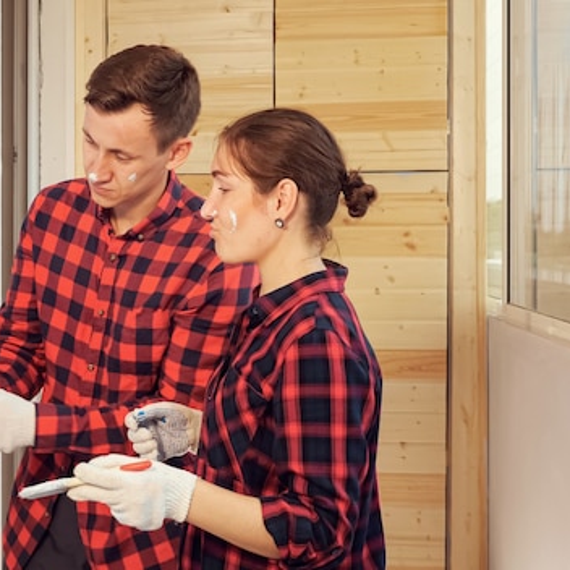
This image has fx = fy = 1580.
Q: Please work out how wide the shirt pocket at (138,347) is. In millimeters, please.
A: Around 125 mm
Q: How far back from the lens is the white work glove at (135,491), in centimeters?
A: Around 215.2 cm
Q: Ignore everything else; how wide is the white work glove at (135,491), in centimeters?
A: Around 9.1 cm
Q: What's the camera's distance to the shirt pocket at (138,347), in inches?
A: Around 100.3 in
